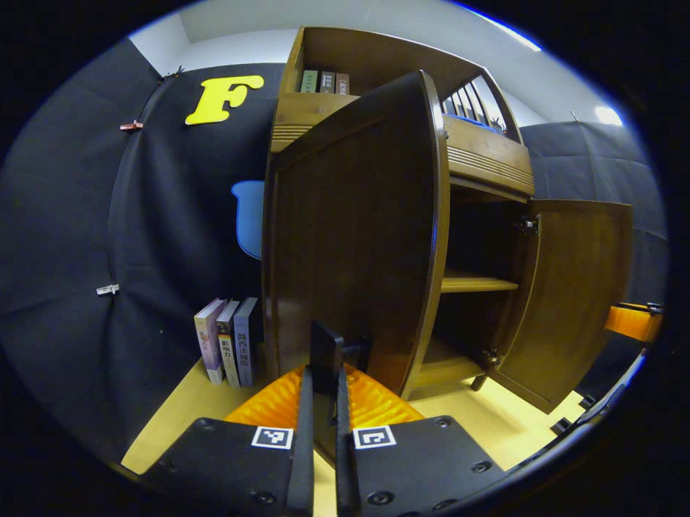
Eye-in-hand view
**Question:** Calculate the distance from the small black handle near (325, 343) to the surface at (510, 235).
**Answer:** Between the small black handle near (325, 343) and the surface at (510, 235), the distance is 57.3 cm.

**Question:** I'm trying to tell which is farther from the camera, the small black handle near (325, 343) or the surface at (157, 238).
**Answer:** In this photo, of the small black handle near (325, 343) and the surface at (157, 238), the more distant one is the surface at (157, 238).

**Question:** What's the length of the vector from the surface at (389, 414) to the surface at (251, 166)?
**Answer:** The vector from the surface at (389, 414) to the surface at (251, 166) has a length of 83.1 cm.

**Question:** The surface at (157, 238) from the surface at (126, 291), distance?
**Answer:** In the real scene, the surface at (157, 238) and the surface at (126, 291) are separated by 28.4 cm, point to point.

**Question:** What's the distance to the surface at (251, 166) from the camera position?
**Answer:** Relative to the camera, the surface at (251, 166) sits at a depth of 69.3 cm.

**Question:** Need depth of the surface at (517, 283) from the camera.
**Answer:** From the look of it, the surface at (517, 283) is 43.9 cm from the camera.

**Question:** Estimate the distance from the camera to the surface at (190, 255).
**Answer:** The distance from the camera to the surface at (190, 255) is 69.0 cm.

